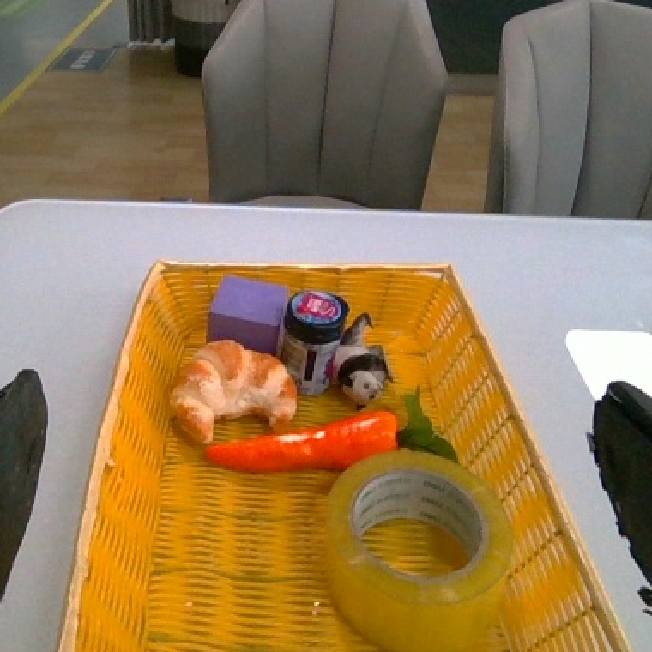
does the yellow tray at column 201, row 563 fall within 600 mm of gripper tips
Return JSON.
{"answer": true}
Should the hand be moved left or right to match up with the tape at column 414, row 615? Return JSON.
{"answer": "right"}
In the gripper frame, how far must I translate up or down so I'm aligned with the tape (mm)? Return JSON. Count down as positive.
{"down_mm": 291}
